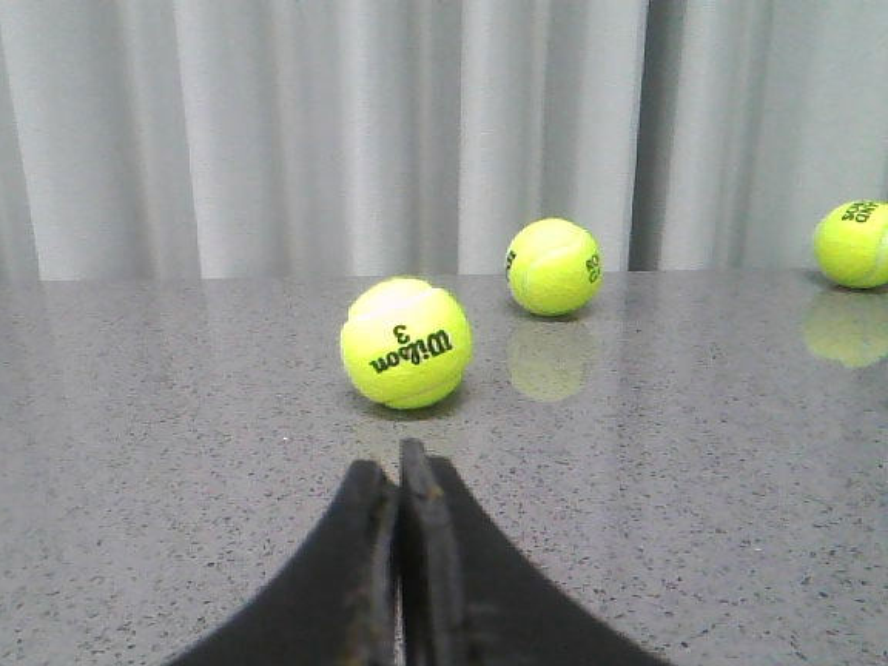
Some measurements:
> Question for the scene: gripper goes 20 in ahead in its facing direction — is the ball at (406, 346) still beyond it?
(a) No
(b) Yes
(a)
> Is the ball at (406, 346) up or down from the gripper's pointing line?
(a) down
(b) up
(a)
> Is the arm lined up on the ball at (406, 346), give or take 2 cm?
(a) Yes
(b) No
(b)
